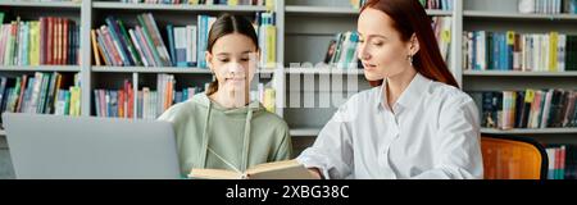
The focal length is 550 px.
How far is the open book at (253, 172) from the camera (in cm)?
83.3
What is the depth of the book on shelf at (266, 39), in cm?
250.2
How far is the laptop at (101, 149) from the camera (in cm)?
73.3
